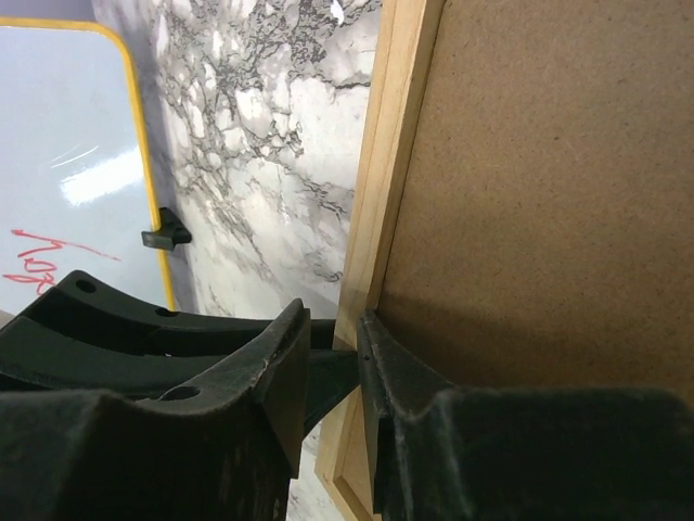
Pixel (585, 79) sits 8.2 cm from the camera.
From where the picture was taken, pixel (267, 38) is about 18.3 cm away.
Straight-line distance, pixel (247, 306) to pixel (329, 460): 12.7 cm.
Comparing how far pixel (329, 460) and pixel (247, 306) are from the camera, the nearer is pixel (329, 460).
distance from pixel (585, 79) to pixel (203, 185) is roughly 27.6 cm
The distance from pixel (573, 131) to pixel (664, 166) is 1.8 cm.
